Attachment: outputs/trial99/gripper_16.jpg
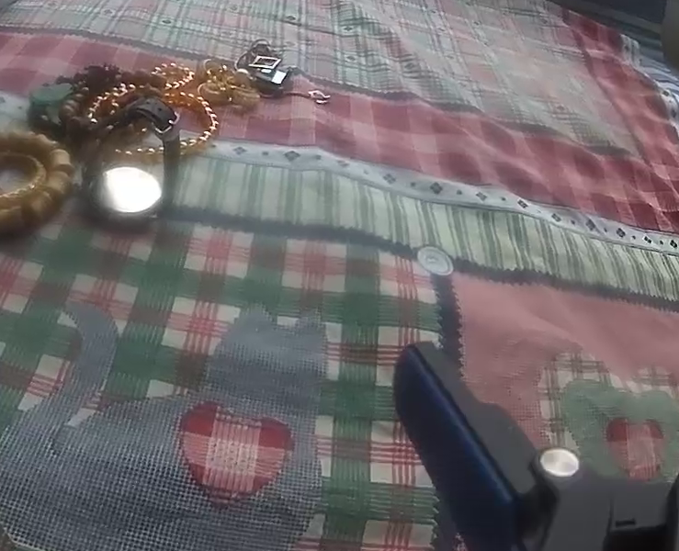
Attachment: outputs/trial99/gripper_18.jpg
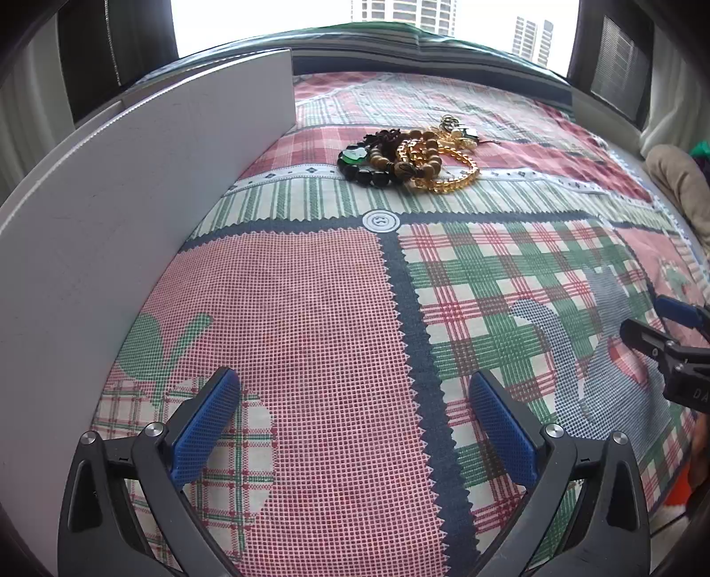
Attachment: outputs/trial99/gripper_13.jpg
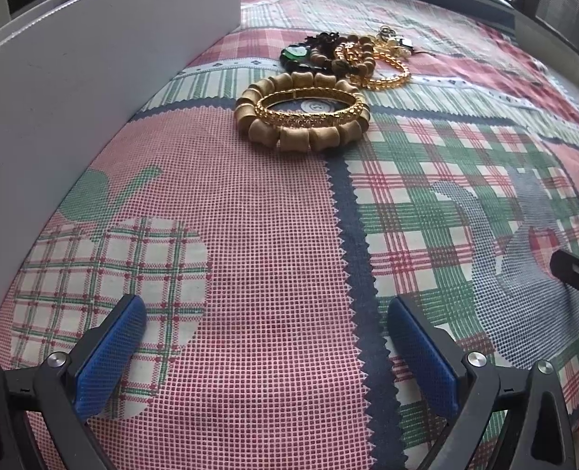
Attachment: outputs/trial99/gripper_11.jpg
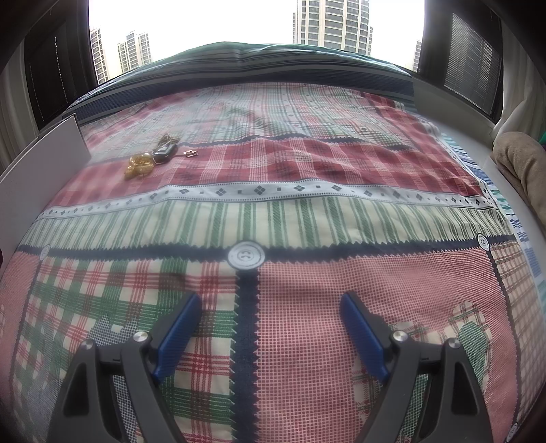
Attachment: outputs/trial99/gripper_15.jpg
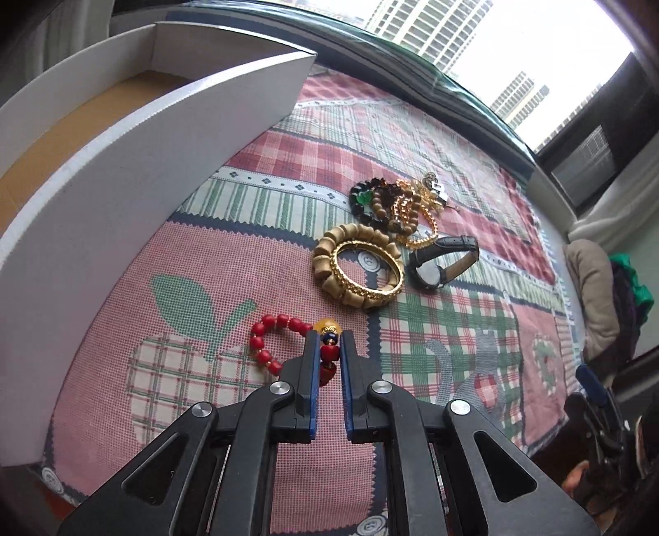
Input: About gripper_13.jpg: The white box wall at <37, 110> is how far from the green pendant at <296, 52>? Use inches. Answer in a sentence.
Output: They're about 8.1 inches apart.
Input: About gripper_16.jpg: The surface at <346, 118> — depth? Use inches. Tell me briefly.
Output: Estimated at 16.1 inches.
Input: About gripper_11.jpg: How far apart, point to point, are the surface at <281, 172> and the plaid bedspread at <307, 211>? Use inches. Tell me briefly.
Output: Around 2.1 inches.
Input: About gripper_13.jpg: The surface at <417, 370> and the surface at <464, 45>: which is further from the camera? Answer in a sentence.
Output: The surface at <464, 45> is the farther one.
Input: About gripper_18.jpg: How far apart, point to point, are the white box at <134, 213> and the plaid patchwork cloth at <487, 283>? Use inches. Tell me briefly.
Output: Roughly 8.1 inches.
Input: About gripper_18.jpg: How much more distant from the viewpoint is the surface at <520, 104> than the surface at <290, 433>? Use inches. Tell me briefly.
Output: Around 13.7 inches deeper.
